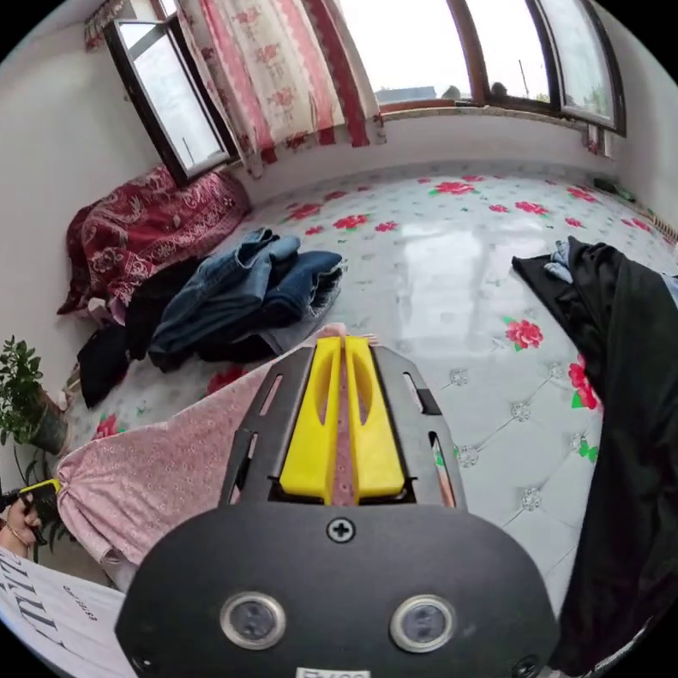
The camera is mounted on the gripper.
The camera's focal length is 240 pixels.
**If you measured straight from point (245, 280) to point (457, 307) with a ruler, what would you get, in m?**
0.437 m

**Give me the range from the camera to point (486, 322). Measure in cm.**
44.7 cm

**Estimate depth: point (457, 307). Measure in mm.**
493 mm

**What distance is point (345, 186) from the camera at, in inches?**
49.3 in

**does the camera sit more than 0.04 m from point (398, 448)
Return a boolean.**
true

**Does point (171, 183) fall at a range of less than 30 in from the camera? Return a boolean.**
false

